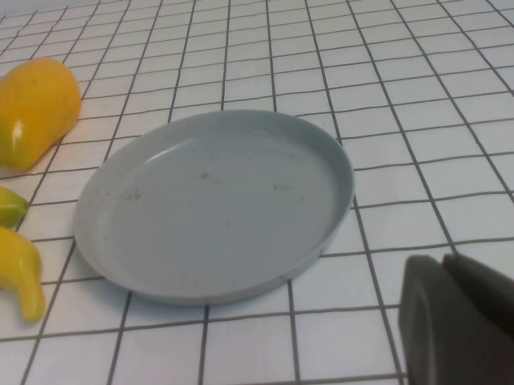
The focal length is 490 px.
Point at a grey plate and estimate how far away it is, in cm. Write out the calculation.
Position in the image: (217, 204)
Opposite edges: (73, 228), (354, 188)
Span in pixels = sqrt((354 - 73)^2 + (228 - 188)^2) = 284 px
Physical span ≈ 19.7 cm
Distance = focal length * physical span / span in pixels = 490 * 19.7 / 284 = 34.0 cm
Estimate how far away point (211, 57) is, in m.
0.58
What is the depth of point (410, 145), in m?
0.40
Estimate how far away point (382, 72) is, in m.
0.50
